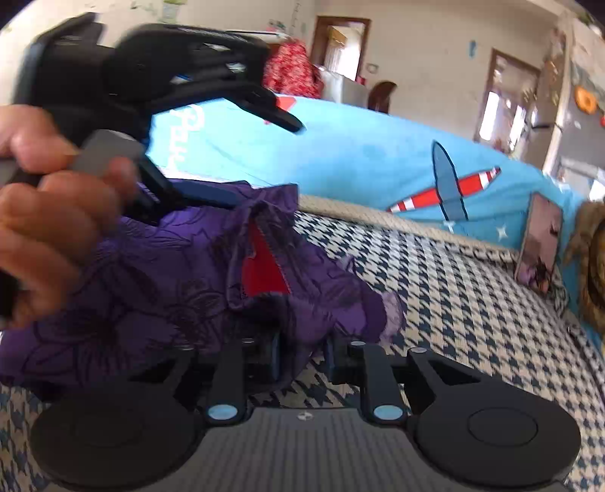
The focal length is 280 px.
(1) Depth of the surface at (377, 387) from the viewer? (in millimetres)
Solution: 67 millimetres
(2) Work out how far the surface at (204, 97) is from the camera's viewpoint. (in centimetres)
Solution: 12.6 centimetres
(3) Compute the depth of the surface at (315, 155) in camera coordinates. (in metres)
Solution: 0.423 metres
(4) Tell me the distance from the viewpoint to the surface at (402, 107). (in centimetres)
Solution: 318.4 centimetres
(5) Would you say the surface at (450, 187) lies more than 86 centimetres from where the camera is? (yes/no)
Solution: no
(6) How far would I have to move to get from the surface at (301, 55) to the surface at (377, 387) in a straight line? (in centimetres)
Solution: 150.1 centimetres
